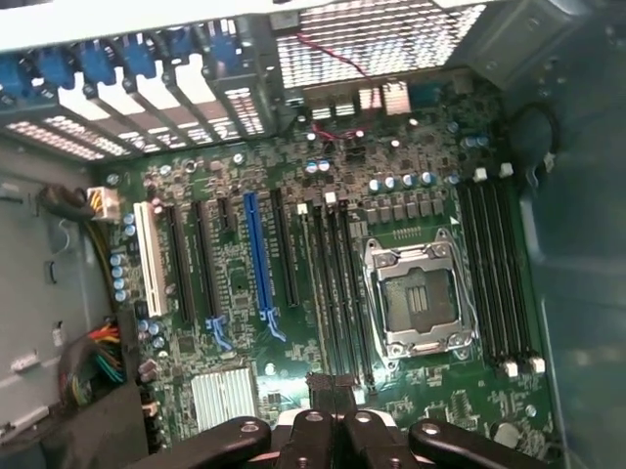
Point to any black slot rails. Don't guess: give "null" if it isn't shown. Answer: [342, 294]
